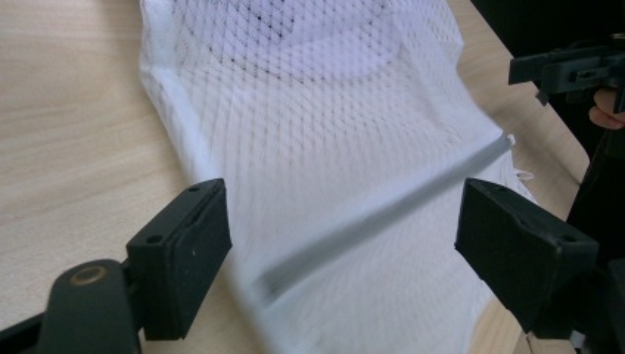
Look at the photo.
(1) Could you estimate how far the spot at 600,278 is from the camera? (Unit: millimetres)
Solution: About 62 millimetres.
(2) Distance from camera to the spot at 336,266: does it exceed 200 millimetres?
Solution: no
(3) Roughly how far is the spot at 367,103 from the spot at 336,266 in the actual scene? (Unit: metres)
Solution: 0.12 metres
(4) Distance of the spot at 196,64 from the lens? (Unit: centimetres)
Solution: About 17 centimetres from the camera.
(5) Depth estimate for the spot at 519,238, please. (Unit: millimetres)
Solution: About 73 millimetres from the camera.
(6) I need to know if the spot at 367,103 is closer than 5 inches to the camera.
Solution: no
